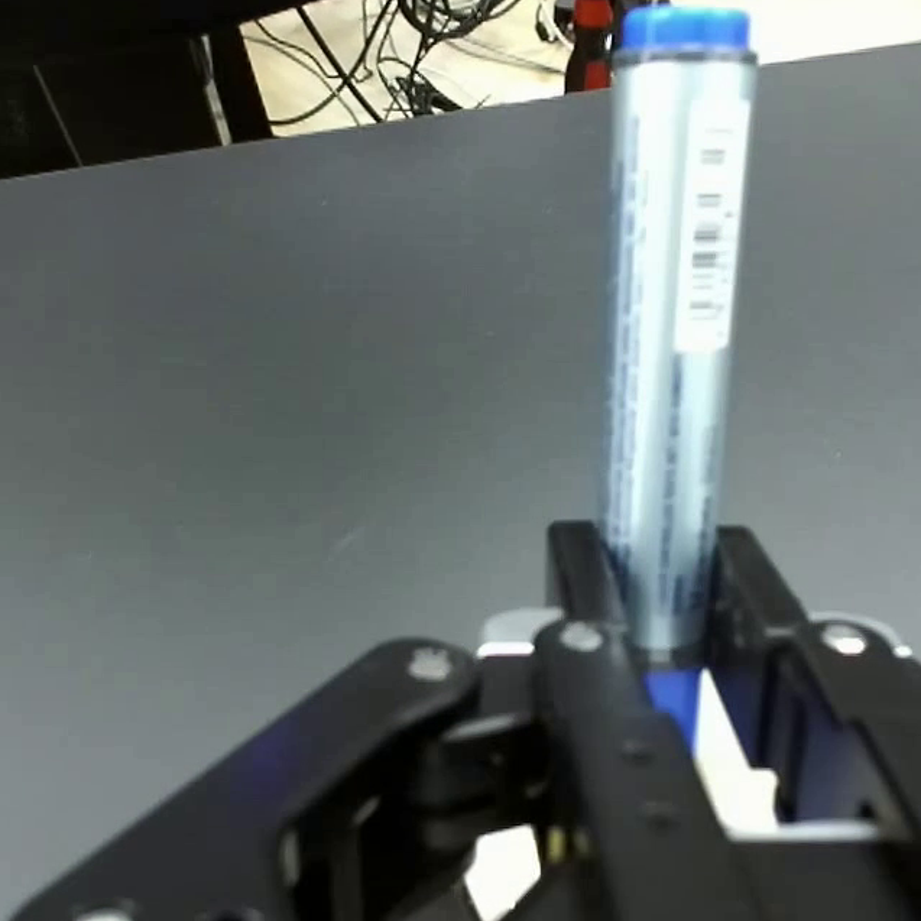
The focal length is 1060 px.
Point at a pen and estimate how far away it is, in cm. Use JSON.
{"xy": [677, 311], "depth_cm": 14.6}
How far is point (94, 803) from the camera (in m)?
0.292
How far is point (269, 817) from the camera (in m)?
0.095
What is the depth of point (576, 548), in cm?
15.6
